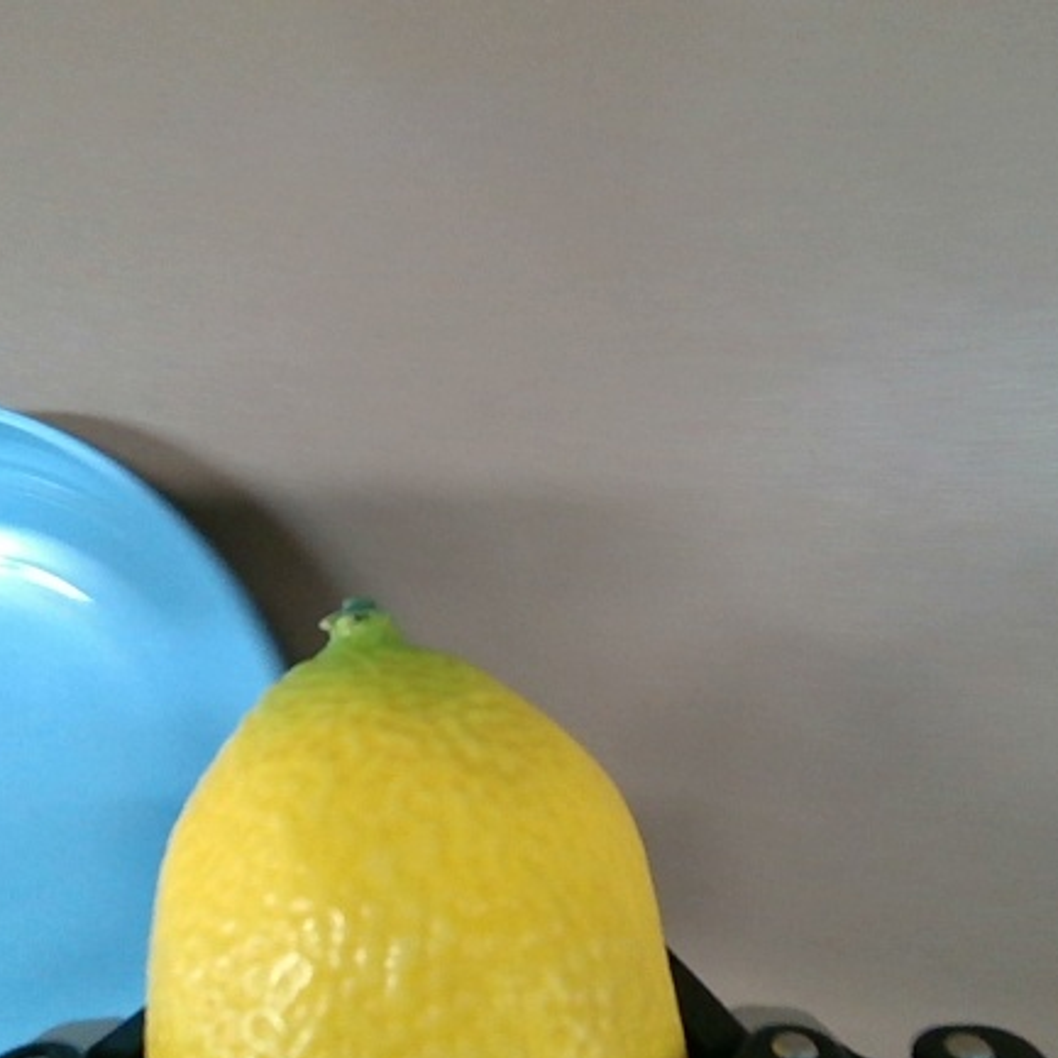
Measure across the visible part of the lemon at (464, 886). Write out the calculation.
Real span ~ 5.6 cm
Opposite edges: (160, 886), (651, 886)
Span in pixels = 651 - 160 = 491 px
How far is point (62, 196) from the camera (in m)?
0.23
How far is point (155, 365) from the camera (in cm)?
22.9
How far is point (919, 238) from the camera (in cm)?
20.4
